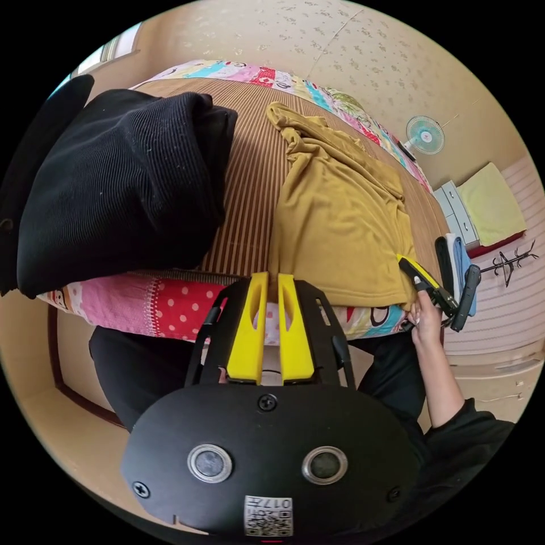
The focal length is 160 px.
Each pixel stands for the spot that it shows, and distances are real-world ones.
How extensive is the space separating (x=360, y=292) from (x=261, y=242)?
6.21 inches

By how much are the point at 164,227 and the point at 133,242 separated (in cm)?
2.2

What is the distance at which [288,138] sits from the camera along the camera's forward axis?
0.816 feet

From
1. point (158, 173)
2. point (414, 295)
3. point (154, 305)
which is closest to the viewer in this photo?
point (158, 173)

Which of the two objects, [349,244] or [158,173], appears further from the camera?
[349,244]

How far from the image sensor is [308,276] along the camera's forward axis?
0.636 feet

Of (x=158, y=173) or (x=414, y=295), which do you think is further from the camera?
(x=414, y=295)

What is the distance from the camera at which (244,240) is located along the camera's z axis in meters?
0.178

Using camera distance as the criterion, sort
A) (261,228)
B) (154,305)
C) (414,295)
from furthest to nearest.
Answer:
(414,295)
(261,228)
(154,305)

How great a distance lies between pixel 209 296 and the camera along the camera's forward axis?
0.513ft

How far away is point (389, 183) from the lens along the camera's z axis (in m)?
0.357

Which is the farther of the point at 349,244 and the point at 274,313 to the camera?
the point at 349,244

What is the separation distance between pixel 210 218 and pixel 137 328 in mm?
159

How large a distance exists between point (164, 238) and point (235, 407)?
0.294 ft

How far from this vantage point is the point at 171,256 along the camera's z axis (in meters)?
0.098

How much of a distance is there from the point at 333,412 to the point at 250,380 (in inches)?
1.39

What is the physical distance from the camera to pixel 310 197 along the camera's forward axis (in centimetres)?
22.4

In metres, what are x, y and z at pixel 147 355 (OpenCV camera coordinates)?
(-0.147, 0.090, 0.138)

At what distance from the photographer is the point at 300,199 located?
0.711 feet

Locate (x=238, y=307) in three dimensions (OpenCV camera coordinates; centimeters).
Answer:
(-2.0, 1.8, 9.1)

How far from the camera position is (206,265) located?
15.8 centimetres

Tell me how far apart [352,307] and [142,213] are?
0.815ft

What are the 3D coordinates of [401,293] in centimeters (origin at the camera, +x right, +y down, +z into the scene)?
(24.0, 3.0, 24.4)
